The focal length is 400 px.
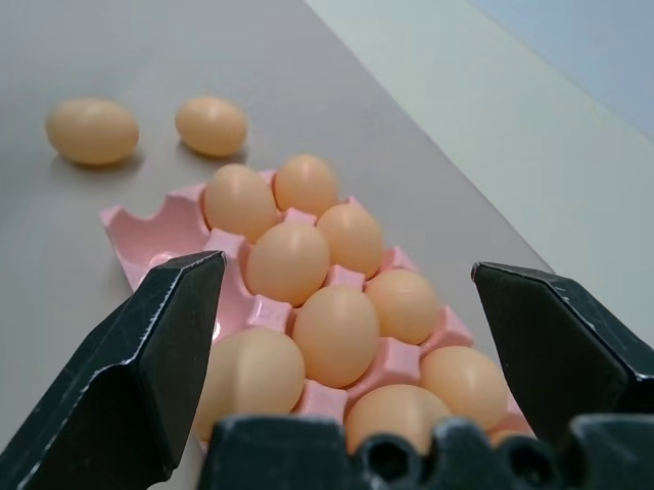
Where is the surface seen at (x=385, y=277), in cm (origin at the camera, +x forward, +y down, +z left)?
(20.4, 1.7, -3.2)

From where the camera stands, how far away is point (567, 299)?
70mm

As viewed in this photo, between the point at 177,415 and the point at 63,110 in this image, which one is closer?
the point at 177,415

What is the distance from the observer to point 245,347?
154 mm

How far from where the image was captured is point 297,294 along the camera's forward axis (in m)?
0.190

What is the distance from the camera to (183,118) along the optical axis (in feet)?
0.862

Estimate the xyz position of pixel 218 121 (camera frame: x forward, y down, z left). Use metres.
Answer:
(0.265, -0.080, 0.068)

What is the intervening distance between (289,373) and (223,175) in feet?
0.383

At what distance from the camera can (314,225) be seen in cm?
23.2

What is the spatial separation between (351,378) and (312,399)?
21mm

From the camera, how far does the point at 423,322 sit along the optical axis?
0.196m

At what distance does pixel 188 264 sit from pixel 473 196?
1.042 feet

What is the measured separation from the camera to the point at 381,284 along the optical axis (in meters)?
0.201

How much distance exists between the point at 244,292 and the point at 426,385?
0.306 ft

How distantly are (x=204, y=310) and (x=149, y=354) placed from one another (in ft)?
0.090

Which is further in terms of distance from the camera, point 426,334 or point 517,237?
point 517,237

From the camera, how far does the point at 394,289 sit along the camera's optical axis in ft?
0.649

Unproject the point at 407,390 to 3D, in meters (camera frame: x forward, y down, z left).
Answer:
(0.165, 0.060, -0.035)

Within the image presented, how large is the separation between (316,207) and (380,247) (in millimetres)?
45

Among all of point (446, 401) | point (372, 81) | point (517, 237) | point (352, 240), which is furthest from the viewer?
point (372, 81)

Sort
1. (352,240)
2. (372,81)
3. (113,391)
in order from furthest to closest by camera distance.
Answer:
1. (372,81)
2. (352,240)
3. (113,391)

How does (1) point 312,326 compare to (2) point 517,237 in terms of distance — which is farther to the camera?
(2) point 517,237

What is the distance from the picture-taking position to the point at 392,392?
6.50 inches
